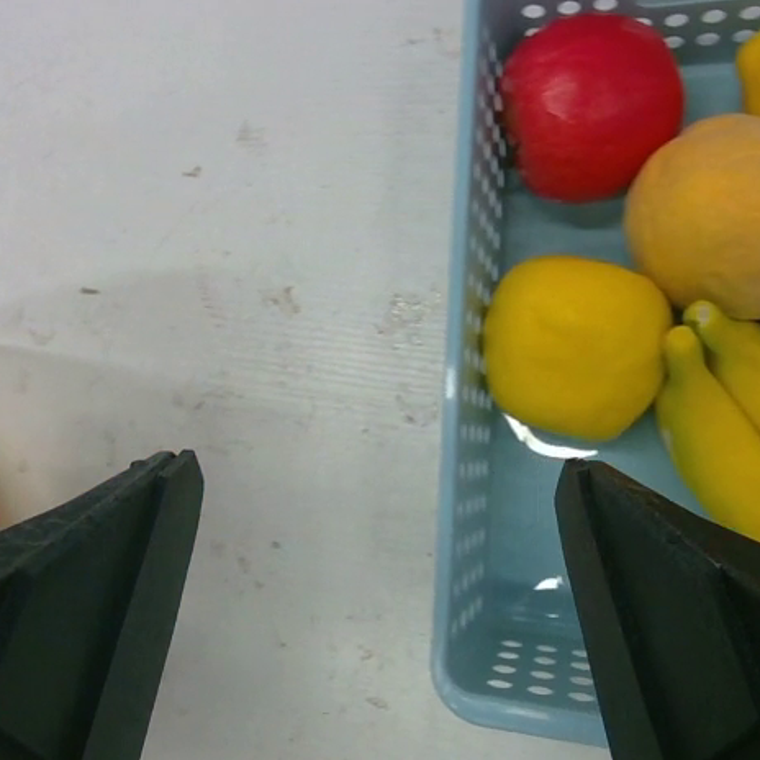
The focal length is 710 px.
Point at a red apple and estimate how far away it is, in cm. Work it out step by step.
Pixel: (590, 84)
Endpoints: (503, 119), (683, 93)
Span in pixels = √((683 - 503)² + (119 - 93)²) = 182 px
True span ≈ 7.0 cm
Distance = focal length × true span / span in pixels = 710 × 7.0 / 182 = 27.3 cm
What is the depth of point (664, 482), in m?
0.32
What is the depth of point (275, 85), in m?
0.39
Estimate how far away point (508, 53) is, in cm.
31.1
